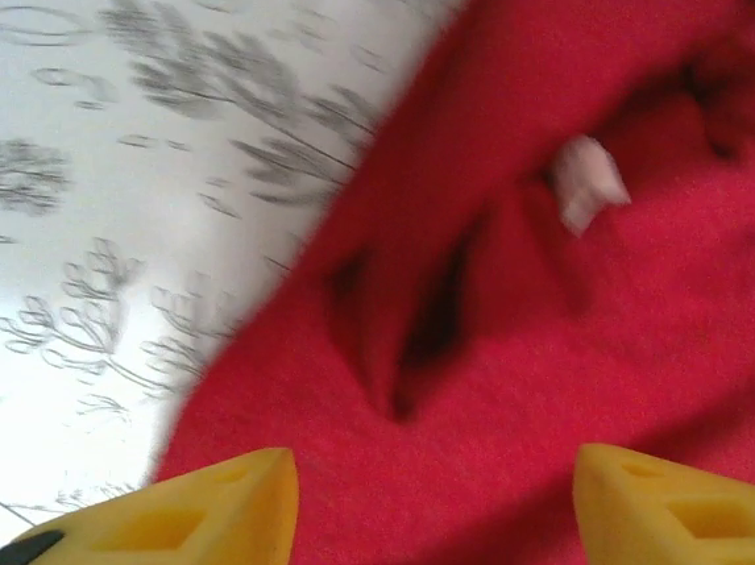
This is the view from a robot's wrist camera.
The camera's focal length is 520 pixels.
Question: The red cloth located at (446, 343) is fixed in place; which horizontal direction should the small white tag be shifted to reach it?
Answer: left

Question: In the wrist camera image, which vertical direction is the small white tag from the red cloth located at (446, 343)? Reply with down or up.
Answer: up

